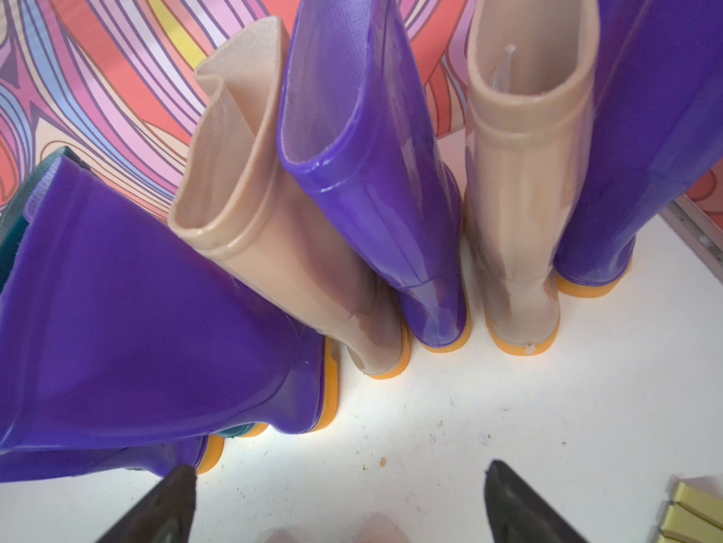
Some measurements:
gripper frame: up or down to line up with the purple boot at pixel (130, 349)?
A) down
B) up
A)
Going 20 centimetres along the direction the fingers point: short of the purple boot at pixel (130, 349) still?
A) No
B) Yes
A)
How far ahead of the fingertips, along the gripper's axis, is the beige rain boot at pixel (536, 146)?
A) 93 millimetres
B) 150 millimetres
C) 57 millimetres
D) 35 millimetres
C)
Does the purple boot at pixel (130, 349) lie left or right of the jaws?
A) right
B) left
B)
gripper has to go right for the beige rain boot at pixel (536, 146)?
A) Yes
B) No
A)
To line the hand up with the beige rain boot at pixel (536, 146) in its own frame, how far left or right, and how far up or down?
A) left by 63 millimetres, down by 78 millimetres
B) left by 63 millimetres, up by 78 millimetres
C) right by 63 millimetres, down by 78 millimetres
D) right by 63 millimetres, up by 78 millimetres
D)
